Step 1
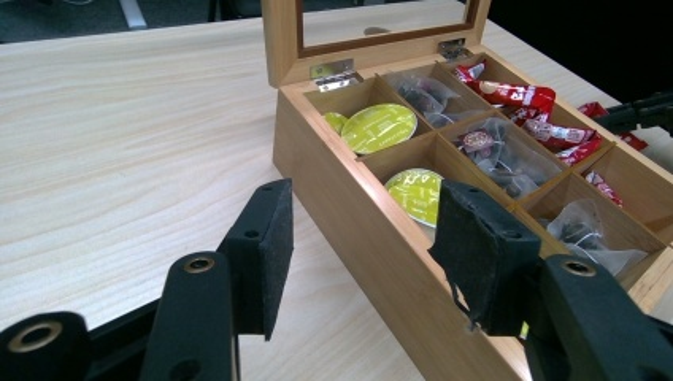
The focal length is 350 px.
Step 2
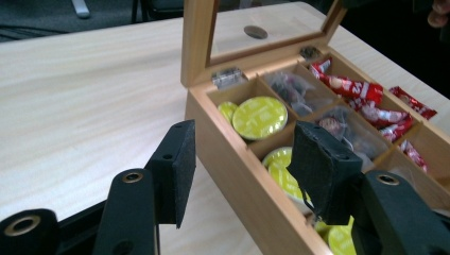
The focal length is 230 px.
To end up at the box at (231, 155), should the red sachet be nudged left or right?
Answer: left
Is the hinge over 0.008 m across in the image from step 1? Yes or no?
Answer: yes
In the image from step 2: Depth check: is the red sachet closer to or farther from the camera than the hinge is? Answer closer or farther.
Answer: farther
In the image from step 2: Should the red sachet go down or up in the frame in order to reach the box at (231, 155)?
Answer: down
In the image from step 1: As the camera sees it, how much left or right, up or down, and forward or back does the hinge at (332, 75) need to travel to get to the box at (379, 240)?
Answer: right 0.03 m, down 0.11 m and back 0.06 m
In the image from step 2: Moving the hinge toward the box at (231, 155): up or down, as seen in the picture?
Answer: down
